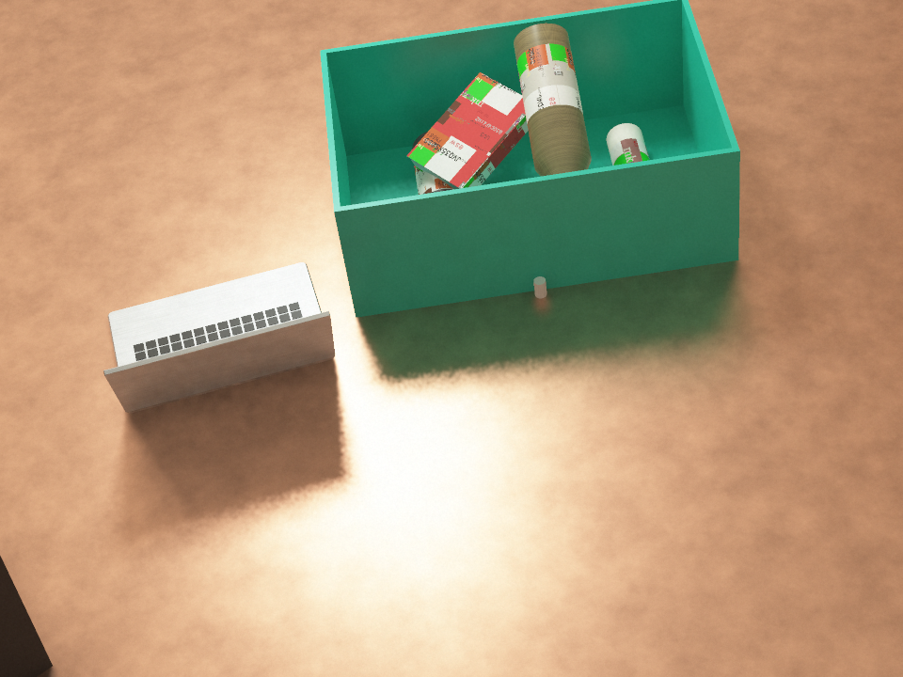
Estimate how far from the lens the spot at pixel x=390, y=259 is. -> The spot at pixel x=390, y=259 sits about 267 cm away.
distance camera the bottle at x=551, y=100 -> Depth: 271 cm.
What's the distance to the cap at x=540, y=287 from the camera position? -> I'd say 271 cm.
